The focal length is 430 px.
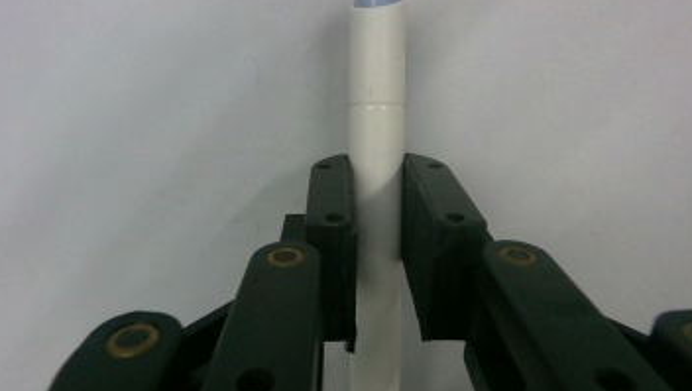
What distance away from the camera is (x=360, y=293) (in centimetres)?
9.6

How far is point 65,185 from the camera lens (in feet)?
0.402

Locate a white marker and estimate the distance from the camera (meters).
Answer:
(376, 130), 0.091 meters

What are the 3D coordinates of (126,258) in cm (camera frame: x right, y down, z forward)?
(-6.3, 1.8, 12.2)

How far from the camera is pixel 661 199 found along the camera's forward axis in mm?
110

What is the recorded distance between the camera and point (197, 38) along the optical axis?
117mm

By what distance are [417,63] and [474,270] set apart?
0.061 m

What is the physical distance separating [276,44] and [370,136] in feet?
0.146

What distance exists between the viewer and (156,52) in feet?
0.389

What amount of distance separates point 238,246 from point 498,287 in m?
0.076

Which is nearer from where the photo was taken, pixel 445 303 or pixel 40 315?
pixel 445 303

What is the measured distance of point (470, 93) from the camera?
0.112 m

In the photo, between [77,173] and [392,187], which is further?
[77,173]

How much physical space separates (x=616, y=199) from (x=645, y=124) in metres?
0.020

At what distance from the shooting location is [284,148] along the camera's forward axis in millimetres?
117

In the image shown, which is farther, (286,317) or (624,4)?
(624,4)

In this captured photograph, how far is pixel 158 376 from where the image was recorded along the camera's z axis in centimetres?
5.1

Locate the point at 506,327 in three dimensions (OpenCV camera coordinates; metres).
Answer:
(0.024, 0.019, 0.062)
